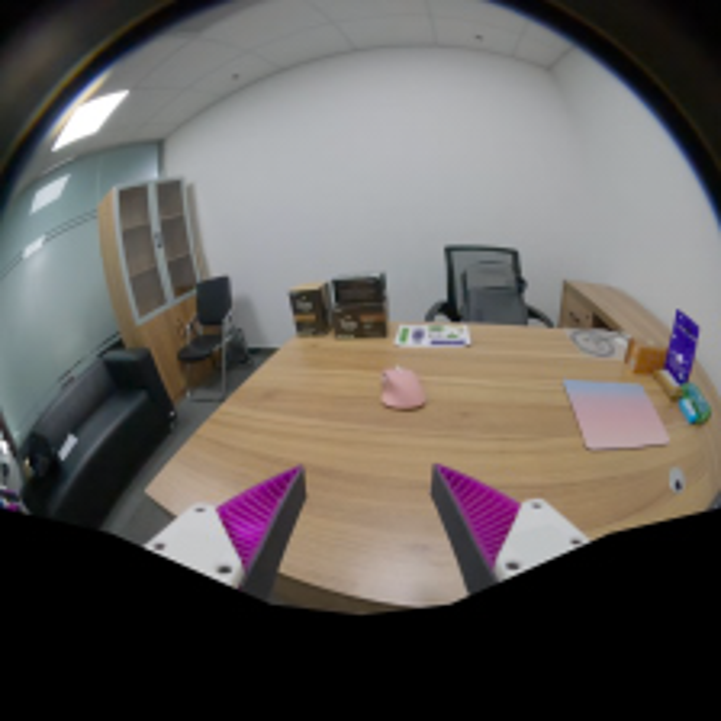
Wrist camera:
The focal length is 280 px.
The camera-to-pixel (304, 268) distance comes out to 6.8 ft.
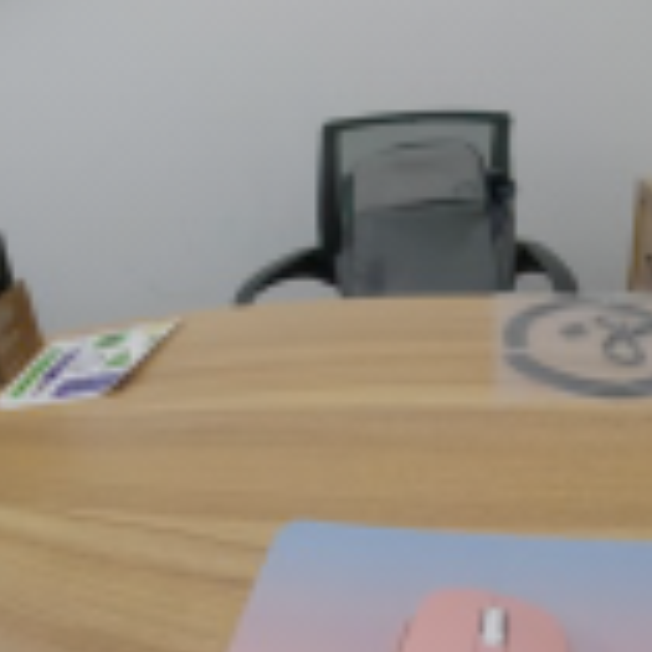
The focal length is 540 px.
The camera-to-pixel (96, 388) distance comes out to 1.6 ft.
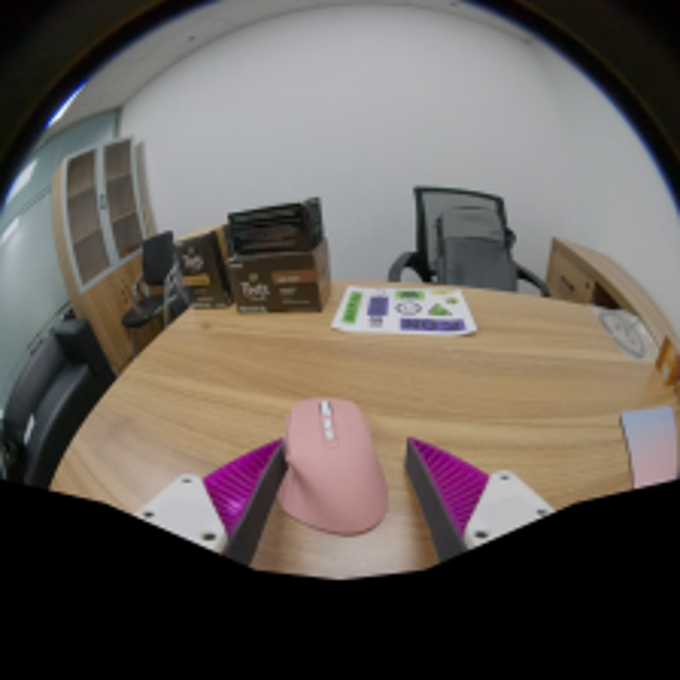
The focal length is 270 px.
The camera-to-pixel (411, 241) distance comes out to 4.9 ft.
